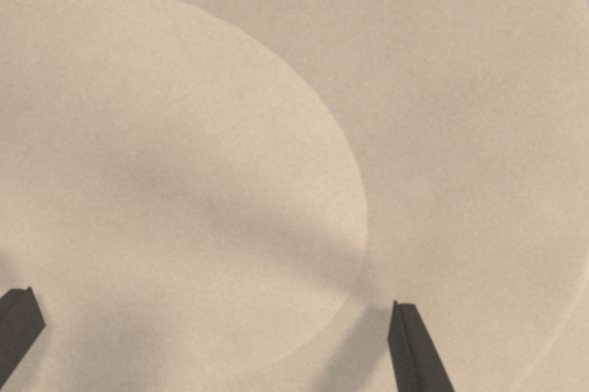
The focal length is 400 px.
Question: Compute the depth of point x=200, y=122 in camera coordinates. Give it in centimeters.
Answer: 9.9

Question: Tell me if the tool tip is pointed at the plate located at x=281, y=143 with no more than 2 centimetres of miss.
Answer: No.

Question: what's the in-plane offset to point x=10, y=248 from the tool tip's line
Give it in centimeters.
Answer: left by 6.1, then up by 1.5

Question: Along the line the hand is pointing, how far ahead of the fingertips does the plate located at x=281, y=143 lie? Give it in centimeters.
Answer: 1.0

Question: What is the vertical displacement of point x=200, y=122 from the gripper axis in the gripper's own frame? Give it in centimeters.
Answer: up by 5.6

